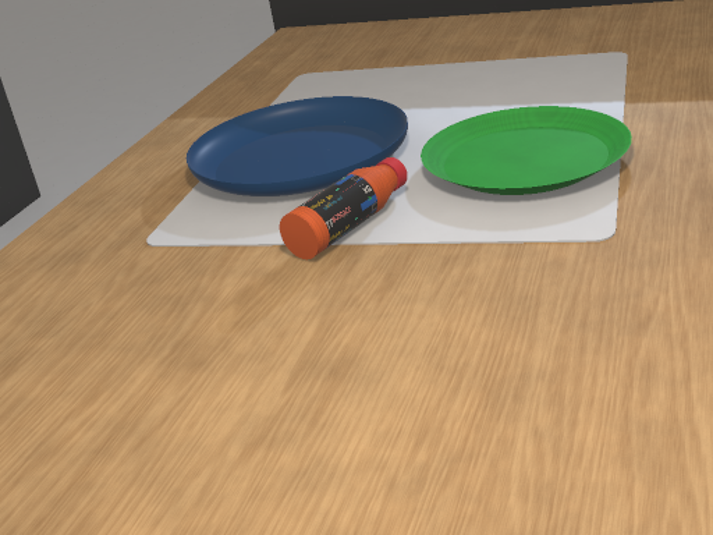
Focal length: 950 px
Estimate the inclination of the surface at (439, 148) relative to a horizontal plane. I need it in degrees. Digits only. 36
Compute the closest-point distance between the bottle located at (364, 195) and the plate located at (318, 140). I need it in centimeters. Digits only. 2.2
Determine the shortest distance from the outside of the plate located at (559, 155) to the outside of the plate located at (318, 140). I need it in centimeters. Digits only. 2.5
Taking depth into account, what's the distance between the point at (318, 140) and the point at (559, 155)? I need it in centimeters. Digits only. 27.9
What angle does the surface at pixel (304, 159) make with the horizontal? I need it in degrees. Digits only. 0
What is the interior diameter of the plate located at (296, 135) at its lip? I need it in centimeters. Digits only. 23.4
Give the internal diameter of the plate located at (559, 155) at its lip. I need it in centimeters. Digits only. 19.7
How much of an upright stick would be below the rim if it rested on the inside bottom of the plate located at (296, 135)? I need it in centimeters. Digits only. 2.5
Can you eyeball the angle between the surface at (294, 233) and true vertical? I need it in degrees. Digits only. 0
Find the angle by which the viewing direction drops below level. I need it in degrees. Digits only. 28
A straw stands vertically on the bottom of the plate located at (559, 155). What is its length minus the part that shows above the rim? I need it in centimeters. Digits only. 1.5
